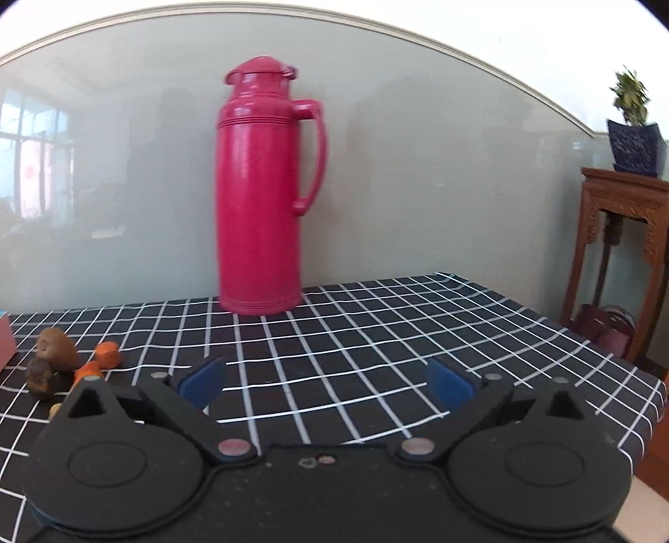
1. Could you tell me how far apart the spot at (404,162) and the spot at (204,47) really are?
approx. 46.9 cm
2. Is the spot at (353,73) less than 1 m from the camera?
yes
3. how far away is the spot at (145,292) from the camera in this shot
approx. 50.7 cm
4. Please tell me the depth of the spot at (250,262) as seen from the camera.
approx. 44.5 cm
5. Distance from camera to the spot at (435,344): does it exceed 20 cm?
yes
